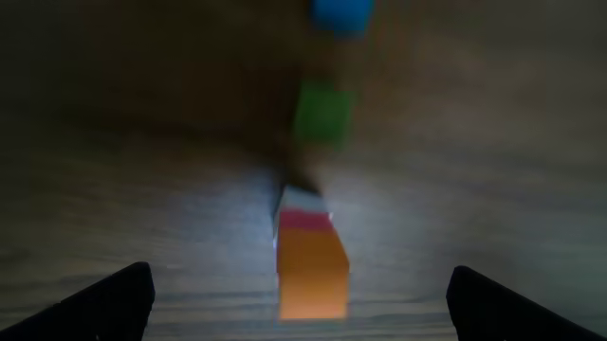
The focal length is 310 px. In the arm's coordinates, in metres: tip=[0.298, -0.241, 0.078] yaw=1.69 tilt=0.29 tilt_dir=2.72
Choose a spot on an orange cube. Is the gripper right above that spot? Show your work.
Orange cube: pixel (313, 275)
Going straight down, the gripper lands at: (293, 261)
Offset right in the picture ≈ 0.007 m
Offset up in the picture ≈ -0.004 m
Picture right, in the arm's axes = (cos(yaw), sin(yaw)) = (cos(1.69), sin(1.69)) = (-0.119, 0.993)
Picture up, in the arm's axes = (-sin(yaw), cos(yaw)) = (-0.993, -0.119)
Move = offset right × picture right + offset up × picture up = 0.007 × (-0.119, 0.993) + (-0.004) × (-0.993, -0.119) = (0.003, 0.007) m
Target = tip + move = (0.298, -0.241) + (0.003, 0.007) = (0.301, -0.234) m
Distance to move = √(0.003² + 0.007²) = 0.008 m
Lined up (within 0.02 m)? 0.008 < 0.02, so yes
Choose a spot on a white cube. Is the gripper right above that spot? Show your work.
White cube: pixel (302, 198)
Going straight down, the gripper lands at: (293, 261)
Offset right in the picture ≈ 0.009 m
Offset up in the picture ≈ 0.003 m
Picture right, in the arm's axes = (cos(yaw), sin(yaw)) = (cos(1.69), sin(1.69)) = (-0.119, 0.993)
Picture up, in the arm's axes = (-sin(yaw), cos(yaw)) = (-0.993, -0.119)
Move = offset right × picture right + offset up × picture up = 0.009 × (-0.119, 0.993) + 0.003 × (-0.993, -0.119) = (-0.004, 0.009) m
Target = tip + move = (0.298, -0.241) + (-0.004, 0.009) = (0.294, -0.232) m
Distance to move = √((-0.004)² + 0.009²) = 0.010 m
Lined up (within 0.02 m)? 0.010 < 0.02, so yes
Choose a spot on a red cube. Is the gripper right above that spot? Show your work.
Red cube: pixel (305, 220)
Going straight down, the gripper lands at: (293, 261)
Offset right in the picture ≈ 0.008 m
Offset up in the picture ≈ 0.001 m
Picture right, in the arm's axes = (cos(yaw), sin(yaw)) = (cos(1.69), sin(1.69)) = (-0.119, 0.993)
Picture up, in the arm's axes = (-sin(yaw), cos(yaw)) = (-0.993, -0.119)
Move = offset right × picture right + offset up × picture up = 0.008 × (-0.119, 0.993) + 0.001 × (-0.993, -0.119) = (-0.002, 0.008) m
Target = tip + move = (0.298, -0.241) + (-0.002, 0.008) = (0.296, -0.233) m
Distance to move = √((-0.002)² + 0.008²) = 0.008 m
Lined up (within 0.02 m)? 0.008 < 0.02, so yes
